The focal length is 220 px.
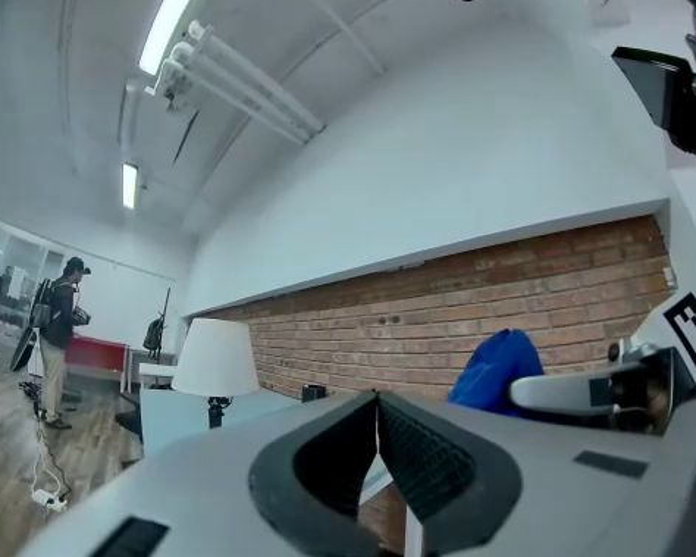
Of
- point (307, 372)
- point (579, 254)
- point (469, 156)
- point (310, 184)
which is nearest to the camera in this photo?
point (579, 254)

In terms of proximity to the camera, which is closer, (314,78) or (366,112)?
(366,112)

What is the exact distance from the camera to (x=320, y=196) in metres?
1.377

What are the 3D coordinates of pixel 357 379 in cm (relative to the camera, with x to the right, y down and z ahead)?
(3.8, 48.4, 100.3)

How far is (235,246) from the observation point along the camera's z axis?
2.283 metres

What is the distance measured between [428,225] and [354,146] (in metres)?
0.859

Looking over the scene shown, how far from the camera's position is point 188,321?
3.896 meters

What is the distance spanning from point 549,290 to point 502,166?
47.6cm

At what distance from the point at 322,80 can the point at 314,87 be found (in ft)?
0.320

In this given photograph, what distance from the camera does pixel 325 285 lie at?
4.373 ft

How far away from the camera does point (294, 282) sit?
4.298ft

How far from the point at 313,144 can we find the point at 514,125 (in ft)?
5.030

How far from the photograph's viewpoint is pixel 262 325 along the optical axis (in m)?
1.742

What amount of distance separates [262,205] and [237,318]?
1.145 m

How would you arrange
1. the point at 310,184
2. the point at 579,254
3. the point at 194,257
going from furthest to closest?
the point at 194,257, the point at 310,184, the point at 579,254

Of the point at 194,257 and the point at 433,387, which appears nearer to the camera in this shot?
the point at 433,387

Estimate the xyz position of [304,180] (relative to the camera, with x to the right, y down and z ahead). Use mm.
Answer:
(-338, -743, 1604)

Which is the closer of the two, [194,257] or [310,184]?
[310,184]

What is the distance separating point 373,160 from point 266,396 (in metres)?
1.540

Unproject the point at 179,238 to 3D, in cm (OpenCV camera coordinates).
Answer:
(-357.4, -82.9, 417.3)

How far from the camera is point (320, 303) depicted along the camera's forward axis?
132.0cm

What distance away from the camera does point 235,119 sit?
1.987 m

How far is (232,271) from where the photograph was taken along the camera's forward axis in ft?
7.078
